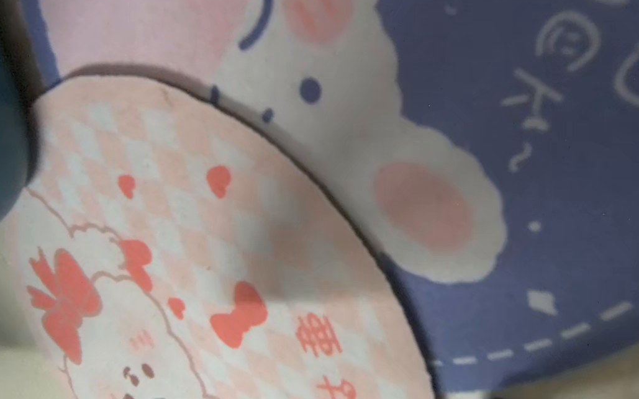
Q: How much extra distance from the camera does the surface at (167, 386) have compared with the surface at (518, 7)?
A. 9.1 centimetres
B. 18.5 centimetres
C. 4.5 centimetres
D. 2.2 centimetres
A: A
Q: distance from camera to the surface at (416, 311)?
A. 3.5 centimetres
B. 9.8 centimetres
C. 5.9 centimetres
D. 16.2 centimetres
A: B
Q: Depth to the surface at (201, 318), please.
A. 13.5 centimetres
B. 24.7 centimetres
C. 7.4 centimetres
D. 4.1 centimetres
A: A
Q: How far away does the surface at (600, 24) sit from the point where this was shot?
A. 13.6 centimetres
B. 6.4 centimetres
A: B
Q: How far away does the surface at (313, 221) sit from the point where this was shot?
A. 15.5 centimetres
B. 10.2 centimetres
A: B
